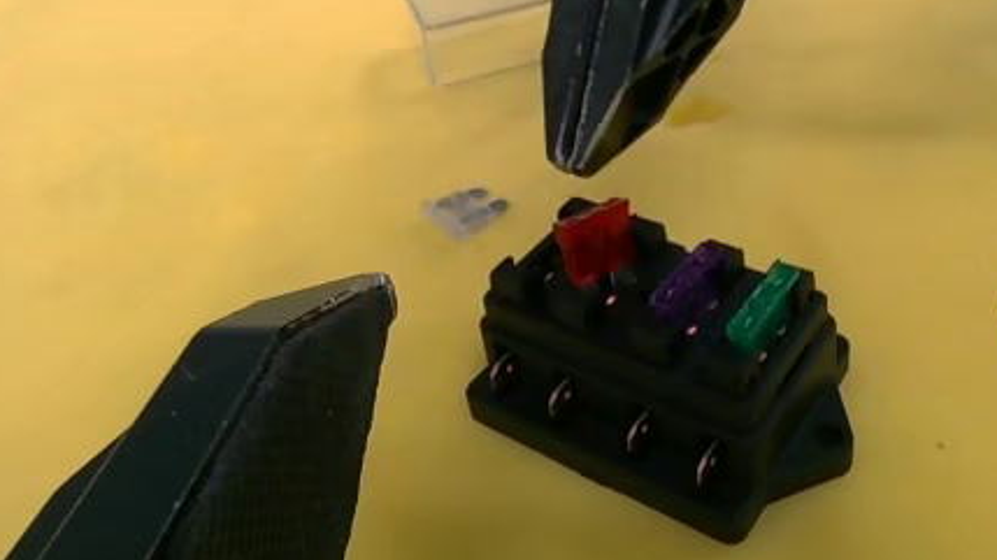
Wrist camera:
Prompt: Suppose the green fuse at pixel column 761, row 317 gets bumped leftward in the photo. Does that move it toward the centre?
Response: yes

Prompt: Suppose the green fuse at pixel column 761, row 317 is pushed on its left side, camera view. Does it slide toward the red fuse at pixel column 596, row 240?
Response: no

